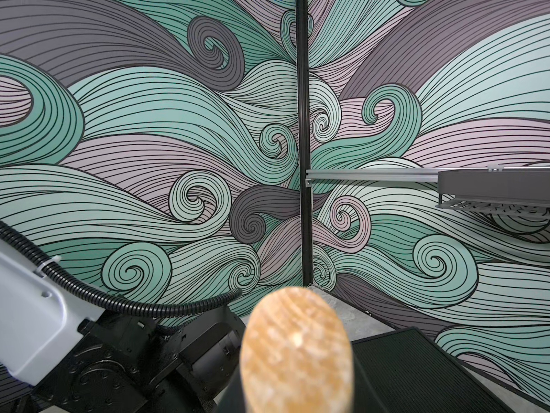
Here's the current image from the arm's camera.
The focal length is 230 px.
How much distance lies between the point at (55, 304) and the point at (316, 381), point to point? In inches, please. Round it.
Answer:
Roughly 9 inches.
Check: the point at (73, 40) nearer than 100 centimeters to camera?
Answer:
Yep.
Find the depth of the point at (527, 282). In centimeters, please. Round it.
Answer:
Roughly 42 centimeters.
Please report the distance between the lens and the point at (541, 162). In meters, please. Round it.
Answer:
Roughly 0.38 meters.
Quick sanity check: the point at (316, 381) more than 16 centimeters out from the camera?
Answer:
Nope.
